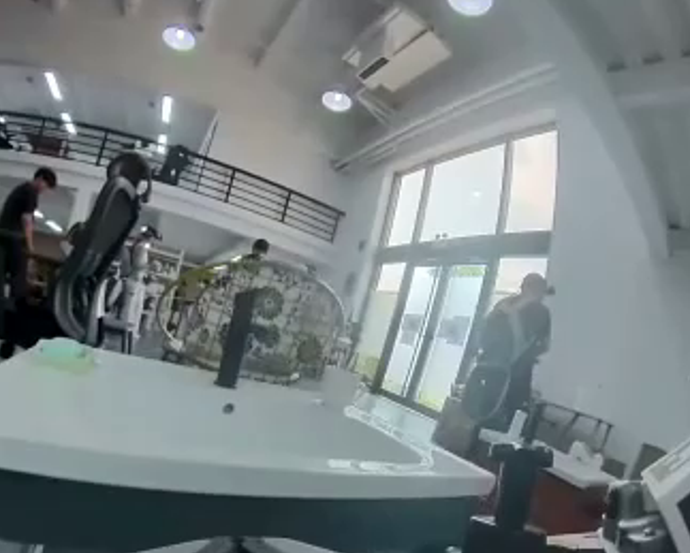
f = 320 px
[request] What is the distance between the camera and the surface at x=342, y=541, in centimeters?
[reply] Estimated at 28.5 centimeters.
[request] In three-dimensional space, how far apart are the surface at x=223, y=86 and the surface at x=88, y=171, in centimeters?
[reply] That's roughly 277.4 centimeters.
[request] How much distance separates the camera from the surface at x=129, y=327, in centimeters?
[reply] 145.1 centimeters or so.
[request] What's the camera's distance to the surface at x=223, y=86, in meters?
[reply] Roughly 5.539 meters.
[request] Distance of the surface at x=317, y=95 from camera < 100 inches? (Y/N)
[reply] N.
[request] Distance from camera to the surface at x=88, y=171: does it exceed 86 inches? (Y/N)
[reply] Y.
